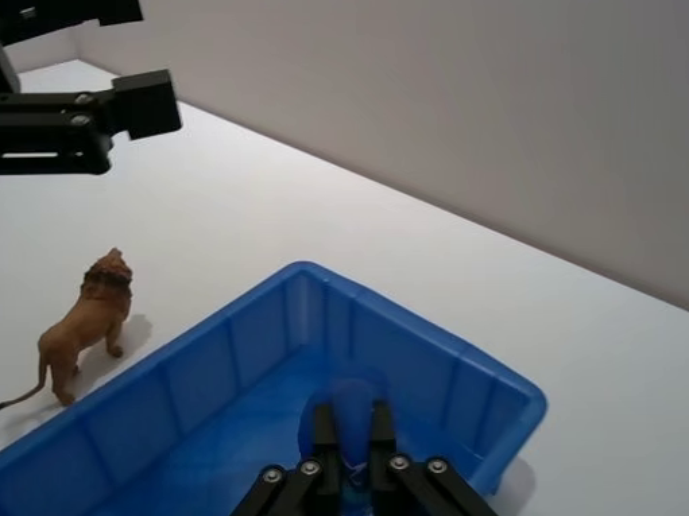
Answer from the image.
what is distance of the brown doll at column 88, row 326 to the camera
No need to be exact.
34 centimeters.
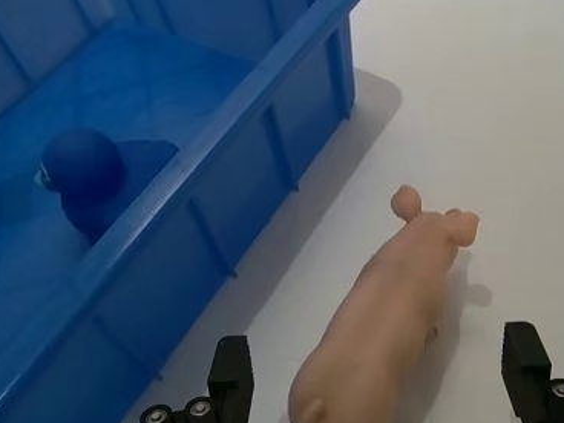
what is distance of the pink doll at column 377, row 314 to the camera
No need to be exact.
17 centimeters.
